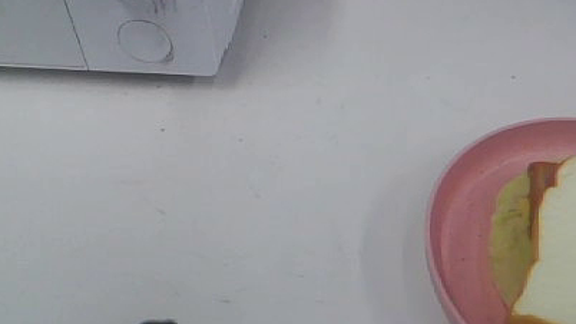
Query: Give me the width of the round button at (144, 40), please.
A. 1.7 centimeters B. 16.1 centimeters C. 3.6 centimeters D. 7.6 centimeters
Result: C
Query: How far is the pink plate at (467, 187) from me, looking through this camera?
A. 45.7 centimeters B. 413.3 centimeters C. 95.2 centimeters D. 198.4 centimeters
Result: A
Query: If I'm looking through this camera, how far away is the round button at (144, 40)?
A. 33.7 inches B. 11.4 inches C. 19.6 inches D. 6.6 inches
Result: C
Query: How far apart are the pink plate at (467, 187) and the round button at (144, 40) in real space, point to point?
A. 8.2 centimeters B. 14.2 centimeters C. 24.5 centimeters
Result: C
